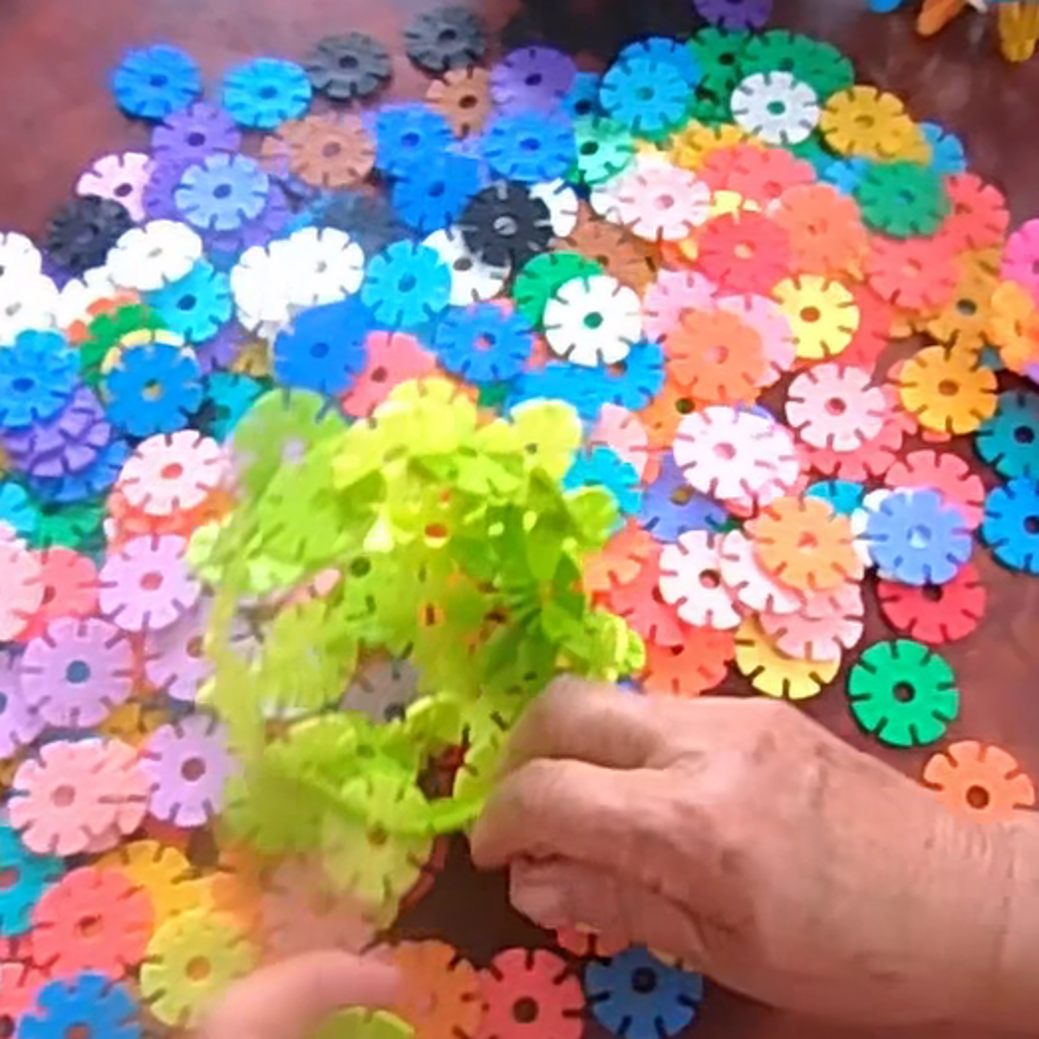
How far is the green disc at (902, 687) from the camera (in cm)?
39.8
